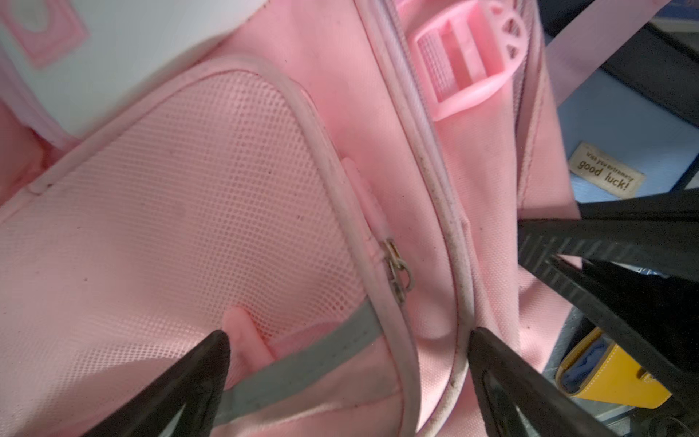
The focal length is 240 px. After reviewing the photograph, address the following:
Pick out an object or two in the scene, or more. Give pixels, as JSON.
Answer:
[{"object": "mesh pocket", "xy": [170, 208]}, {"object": "pencil case", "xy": [609, 121]}]

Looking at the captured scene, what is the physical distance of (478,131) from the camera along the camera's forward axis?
88 millimetres

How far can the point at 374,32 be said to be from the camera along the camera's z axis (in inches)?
2.94

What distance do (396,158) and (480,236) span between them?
4.3 centimetres

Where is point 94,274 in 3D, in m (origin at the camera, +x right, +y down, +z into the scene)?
(-0.101, 0.025, 0.097)

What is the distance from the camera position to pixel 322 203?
0.076 meters

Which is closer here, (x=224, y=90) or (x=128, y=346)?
(x=224, y=90)

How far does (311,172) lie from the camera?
0.076 m

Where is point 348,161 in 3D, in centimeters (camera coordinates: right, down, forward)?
(0.0, -1.5, 8.3)

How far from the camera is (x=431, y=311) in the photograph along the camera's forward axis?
0.096 metres

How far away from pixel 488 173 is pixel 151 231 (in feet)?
0.416

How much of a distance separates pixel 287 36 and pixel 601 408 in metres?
0.424

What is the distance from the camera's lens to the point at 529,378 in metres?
0.067

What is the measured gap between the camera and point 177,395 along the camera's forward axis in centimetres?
6.8

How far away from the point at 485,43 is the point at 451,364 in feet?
0.357

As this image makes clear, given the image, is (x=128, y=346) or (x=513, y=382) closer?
(x=513, y=382)

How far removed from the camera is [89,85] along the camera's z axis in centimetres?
8.2
